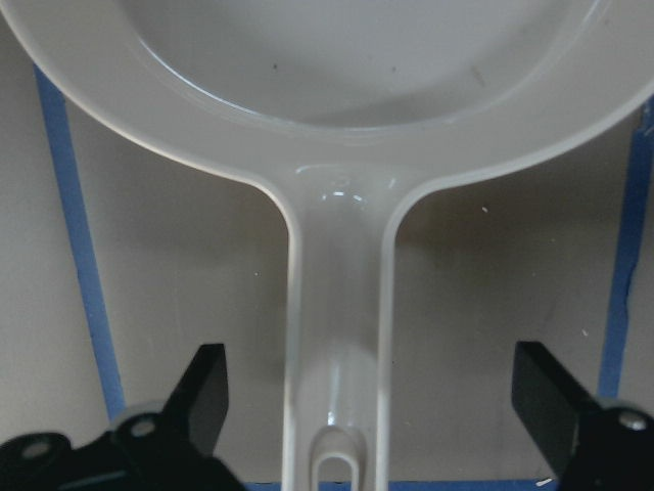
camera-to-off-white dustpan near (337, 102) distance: 18.9 centimetres
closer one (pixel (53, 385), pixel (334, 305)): pixel (334, 305)
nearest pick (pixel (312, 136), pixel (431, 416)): pixel (312, 136)
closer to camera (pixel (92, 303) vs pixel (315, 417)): pixel (315, 417)
